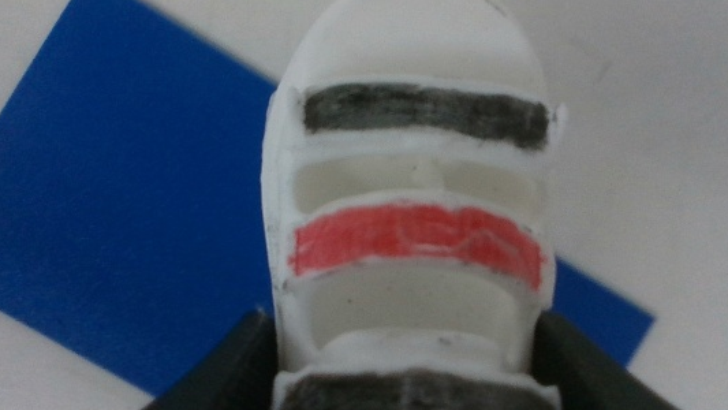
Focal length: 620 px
Operator: I'm trying to figure out if pixel (x=145, y=194) or pixel (x=574, y=377) is closer to the camera. Which?
Robot: pixel (x=574, y=377)
Operator: how far is pixel (x=657, y=223) from pixel (x=480, y=120) in real life
(Unit: cm)
Robot: 12.6 cm
Operator: Which is nearer in depth, pixel (x=7, y=381) or pixel (x=212, y=406)?
Robot: pixel (x=212, y=406)
Operator: Tell me how far into the scene pixel (x=480, y=120) sits, measured from the camera. (Unit: cm)
Robot: 9.5 cm
